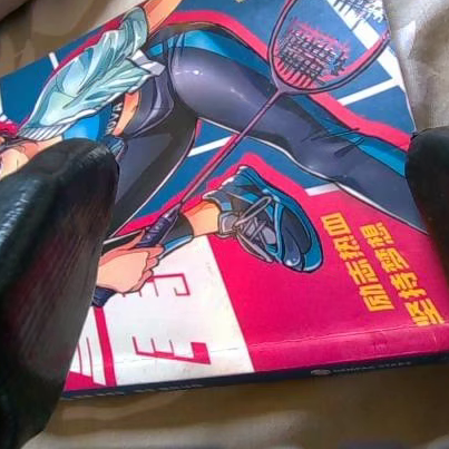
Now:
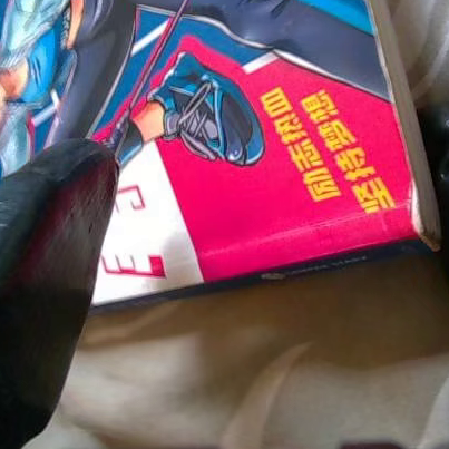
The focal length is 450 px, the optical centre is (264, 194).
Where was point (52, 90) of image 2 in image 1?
hidden
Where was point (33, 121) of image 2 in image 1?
hidden
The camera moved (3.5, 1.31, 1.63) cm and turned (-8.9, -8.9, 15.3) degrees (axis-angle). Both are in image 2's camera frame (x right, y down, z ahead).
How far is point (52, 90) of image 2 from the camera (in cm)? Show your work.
Same point in image 1: hidden, so can't triangulate
Depth ≈ 16.7 cm
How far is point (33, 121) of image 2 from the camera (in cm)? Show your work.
Same point in image 1: hidden, so can't triangulate
Depth ≈ 17.3 cm
